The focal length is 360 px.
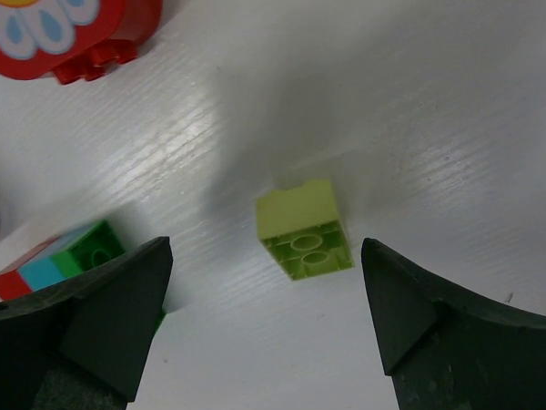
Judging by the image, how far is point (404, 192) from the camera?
16.0 centimetres

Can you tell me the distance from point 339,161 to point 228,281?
0.277ft

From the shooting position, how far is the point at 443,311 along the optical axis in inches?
3.05

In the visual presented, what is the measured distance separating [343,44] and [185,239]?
115mm

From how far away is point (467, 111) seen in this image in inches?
5.67

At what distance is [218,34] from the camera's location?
142mm

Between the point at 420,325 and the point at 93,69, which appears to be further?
the point at 93,69

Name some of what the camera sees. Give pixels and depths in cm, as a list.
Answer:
- table (453, 95): 14.2 cm
- pale yellow-green brick (303, 230): 13.7 cm

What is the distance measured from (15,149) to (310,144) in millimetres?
140

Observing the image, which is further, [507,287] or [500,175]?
[507,287]

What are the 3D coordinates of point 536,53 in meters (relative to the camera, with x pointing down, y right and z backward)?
(-0.058, 0.101, -0.133)

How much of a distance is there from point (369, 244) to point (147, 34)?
0.397 ft

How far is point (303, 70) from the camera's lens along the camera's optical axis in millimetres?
144

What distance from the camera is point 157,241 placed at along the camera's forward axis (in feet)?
0.46

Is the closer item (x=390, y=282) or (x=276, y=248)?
(x=390, y=282)

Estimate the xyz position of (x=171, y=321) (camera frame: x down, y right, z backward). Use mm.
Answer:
(65, -57, -202)

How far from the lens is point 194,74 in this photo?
0.488 feet

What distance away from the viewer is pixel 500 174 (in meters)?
0.15
